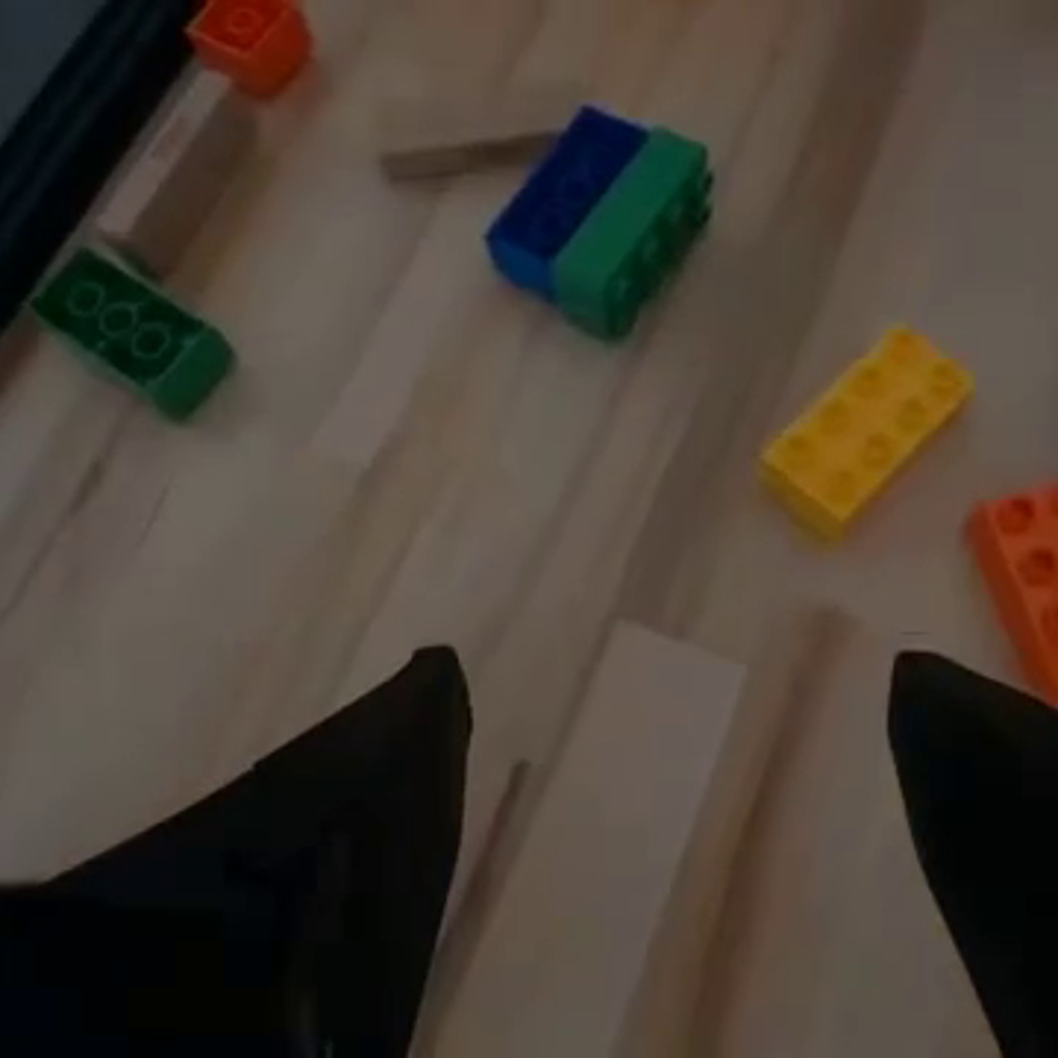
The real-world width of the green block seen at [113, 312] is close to 3 cm.
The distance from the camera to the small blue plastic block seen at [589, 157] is 32 cm.
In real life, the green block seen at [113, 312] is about 7 cm long.
